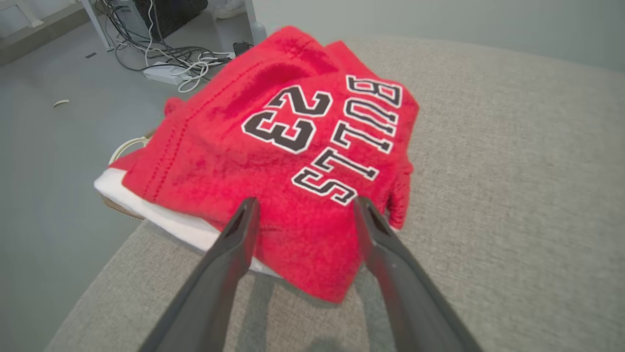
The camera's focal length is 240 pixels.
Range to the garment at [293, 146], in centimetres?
9.9 cm.
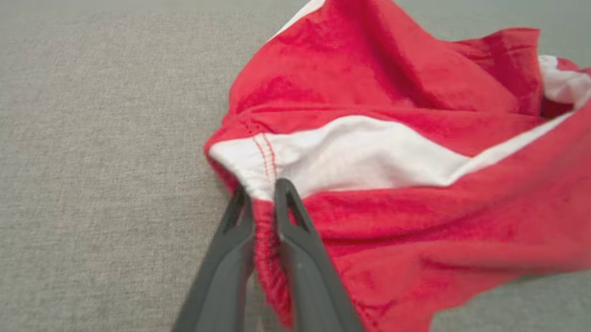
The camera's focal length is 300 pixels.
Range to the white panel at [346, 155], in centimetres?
14.6 cm.
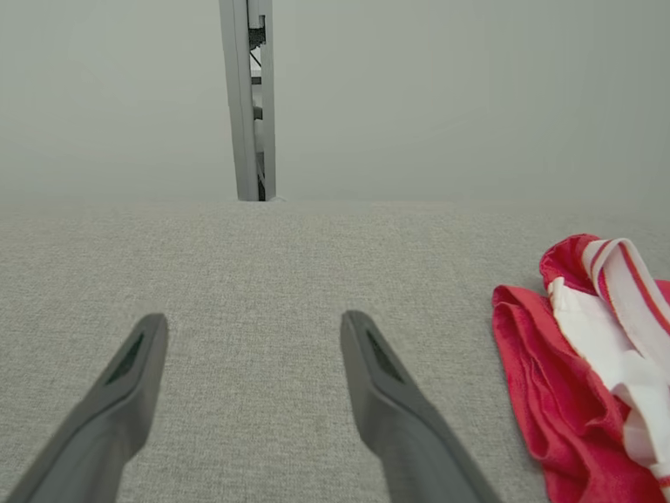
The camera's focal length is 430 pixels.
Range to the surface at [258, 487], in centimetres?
16.8 cm.
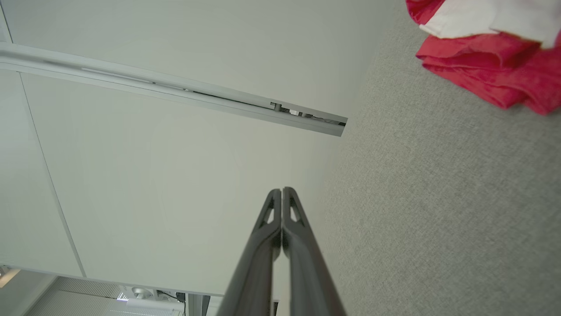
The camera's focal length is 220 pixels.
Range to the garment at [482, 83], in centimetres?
13.9 cm.
